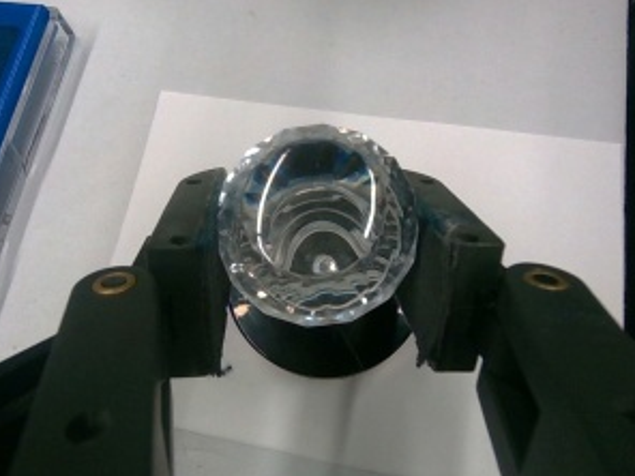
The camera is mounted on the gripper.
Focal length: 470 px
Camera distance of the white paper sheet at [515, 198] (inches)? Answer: 5.6
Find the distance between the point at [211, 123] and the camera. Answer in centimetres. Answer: 15.2
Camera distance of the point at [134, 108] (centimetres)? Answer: 15.4
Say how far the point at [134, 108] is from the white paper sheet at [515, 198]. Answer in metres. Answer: 0.126
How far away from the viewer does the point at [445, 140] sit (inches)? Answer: 5.8
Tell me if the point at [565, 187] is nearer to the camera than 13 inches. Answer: Yes.
